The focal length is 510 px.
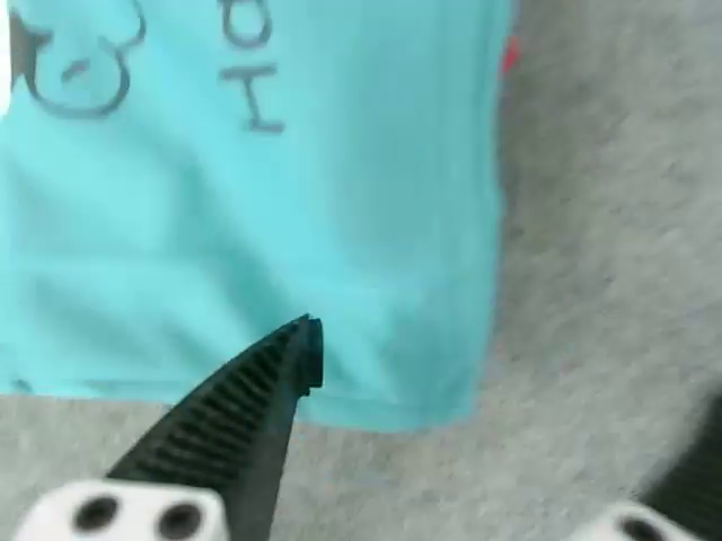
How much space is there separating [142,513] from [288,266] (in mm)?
144

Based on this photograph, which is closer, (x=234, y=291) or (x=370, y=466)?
(x=234, y=291)

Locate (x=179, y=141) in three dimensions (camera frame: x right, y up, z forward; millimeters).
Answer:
(-69, 48, 202)

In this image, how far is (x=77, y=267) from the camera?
0.212 metres

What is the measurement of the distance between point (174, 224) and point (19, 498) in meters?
0.167

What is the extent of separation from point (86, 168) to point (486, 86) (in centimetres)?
16.0

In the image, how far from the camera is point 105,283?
0.697 ft

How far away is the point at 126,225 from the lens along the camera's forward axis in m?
0.208

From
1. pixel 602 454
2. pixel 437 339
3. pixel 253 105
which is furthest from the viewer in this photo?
pixel 602 454

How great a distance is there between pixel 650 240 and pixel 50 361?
269mm

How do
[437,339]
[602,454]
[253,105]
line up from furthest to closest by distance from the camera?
[602,454] > [437,339] > [253,105]

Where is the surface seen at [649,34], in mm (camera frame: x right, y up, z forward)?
(122, 95, 213)

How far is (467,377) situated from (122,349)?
0.151 metres

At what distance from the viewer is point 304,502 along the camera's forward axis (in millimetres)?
255

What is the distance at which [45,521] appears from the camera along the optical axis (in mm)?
69

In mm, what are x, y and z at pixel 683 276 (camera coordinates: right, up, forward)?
(150, -6, 236)

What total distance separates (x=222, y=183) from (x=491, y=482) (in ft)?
0.630

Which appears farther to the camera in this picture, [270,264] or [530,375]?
[530,375]

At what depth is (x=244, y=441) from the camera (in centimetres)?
9.1

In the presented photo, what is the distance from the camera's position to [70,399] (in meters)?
0.241

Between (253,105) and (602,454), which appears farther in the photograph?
(602,454)

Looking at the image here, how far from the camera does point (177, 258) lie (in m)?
0.210

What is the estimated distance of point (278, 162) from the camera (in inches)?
7.88
